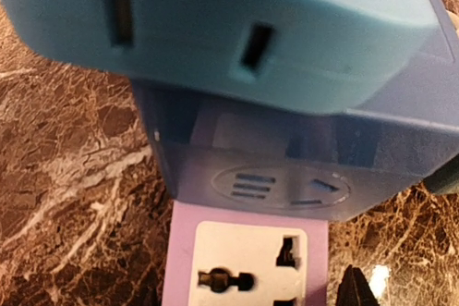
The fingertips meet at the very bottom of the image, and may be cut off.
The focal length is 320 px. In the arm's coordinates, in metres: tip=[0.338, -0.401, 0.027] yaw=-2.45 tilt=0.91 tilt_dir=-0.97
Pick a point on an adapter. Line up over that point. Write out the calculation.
Adapter: at (279, 8)
Where the gripper would land: (220, 300)
Gap right in the picture ≈ -0.003 m
Gap up in the picture ≈ 0.030 m
Picture right, in the arm's axes = (cos(yaw), sin(yaw)) = (cos(-2.45), sin(-2.45)) = (-0.770, -0.638)
Picture up, in the arm's axes = (-sin(yaw), cos(yaw)) = (0.638, -0.770)
Move = gap right × picture right + gap up × picture up = -0.003 × (-0.770, -0.638) + 0.030 × (0.638, -0.770) = (0.021, -0.021) m
Target = tip + move = (0.338, -0.401) + (0.021, -0.021) = (0.359, -0.422) m
Distance to move = √(0.021² + (-0.021)²) = 0.030 m
Lined up already (within 0.02 m)? 0.030 ≥ 0.02, so no
